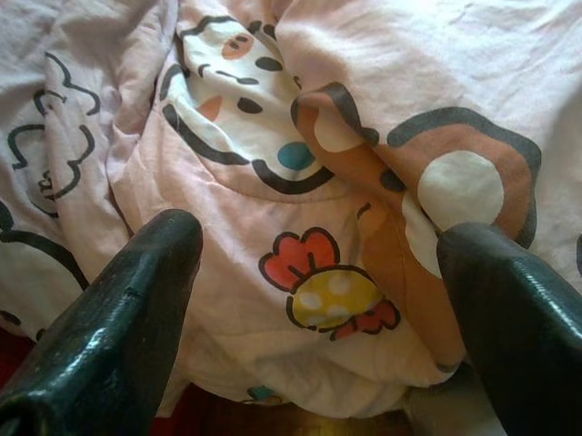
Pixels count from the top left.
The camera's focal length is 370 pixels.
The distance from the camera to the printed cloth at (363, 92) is 192 mm.
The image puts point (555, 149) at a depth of 183 mm.
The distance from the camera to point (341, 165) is 213 mm.
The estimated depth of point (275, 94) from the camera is 281 mm.
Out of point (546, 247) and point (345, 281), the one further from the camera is point (345, 281).
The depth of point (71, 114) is 273 mm.
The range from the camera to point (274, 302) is 246 mm.
